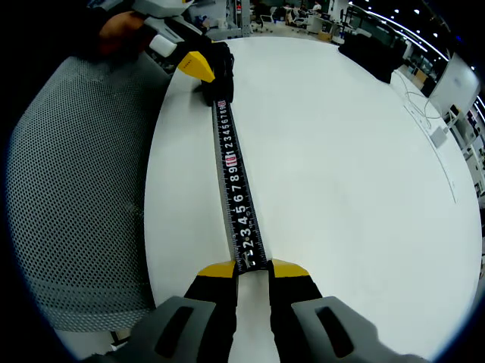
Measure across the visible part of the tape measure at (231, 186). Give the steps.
True size ≈ 2.6 cm
Opposite edges: (220, 189), (247, 183)
Size in the image = sqrt((247 - 220)^2 + (189 - 183)^2) = 28 px
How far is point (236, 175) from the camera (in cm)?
15.1
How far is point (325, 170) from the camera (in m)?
0.161
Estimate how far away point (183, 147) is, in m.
0.179
